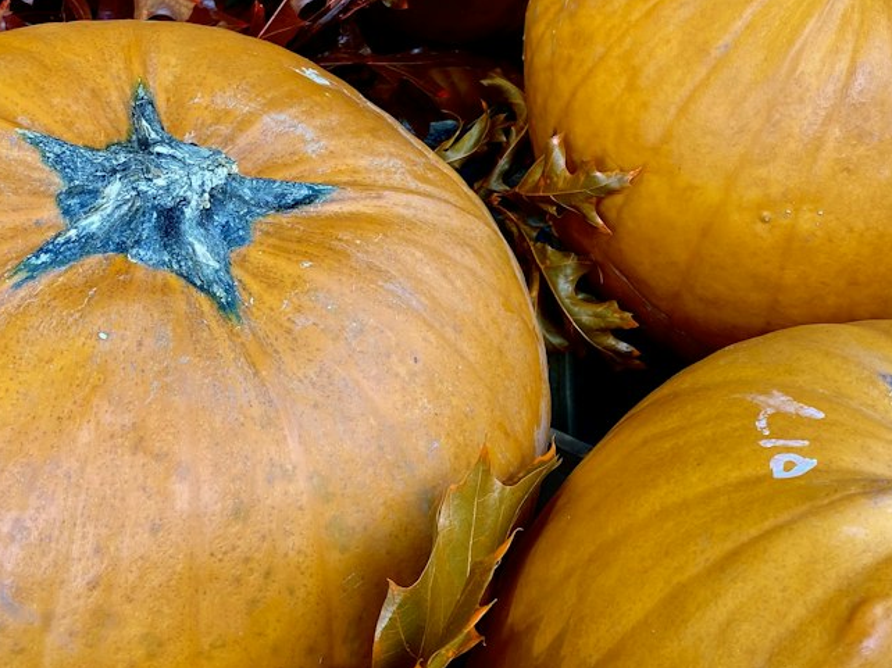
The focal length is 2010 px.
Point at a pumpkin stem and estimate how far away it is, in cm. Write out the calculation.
Pixel: (156, 204)
Edges: (60, 193), (327, 193)
Size in the image = 327 - 60 = 267 px
Physical size: about 9.2 cm
Distance = focal length * physical size / size in the image = 2010 * 9.2 / 267 = 69.3 cm
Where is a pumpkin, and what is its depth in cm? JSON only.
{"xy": [827, 57], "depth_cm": 84.0}
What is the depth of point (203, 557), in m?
0.659
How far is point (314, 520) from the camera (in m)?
0.679
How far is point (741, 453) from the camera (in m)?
0.691
